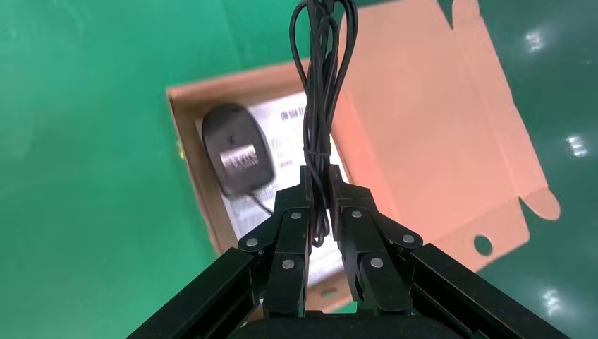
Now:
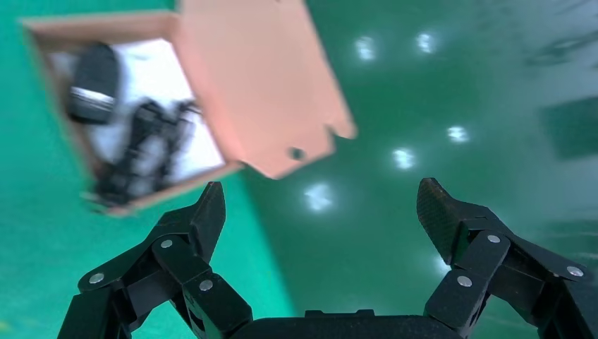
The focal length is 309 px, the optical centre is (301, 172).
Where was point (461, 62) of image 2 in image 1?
out of view
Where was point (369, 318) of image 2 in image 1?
on the gripper
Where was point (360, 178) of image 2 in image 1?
hidden
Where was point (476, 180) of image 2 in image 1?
out of view
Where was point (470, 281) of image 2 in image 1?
on the gripper
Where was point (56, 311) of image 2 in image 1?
out of view
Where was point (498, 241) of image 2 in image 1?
on the gripper
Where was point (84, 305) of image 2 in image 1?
on the gripper
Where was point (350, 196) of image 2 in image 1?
hidden
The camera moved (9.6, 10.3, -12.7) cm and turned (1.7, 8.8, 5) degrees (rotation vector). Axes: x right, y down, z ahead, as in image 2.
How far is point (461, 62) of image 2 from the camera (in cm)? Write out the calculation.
In image 1: out of view, so can't triangulate
Depth by eye ~ 75.9 cm
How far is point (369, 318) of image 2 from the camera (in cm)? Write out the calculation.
In image 1: it moves with the camera, so can't triangulate
Depth by eye ~ 6.8 cm
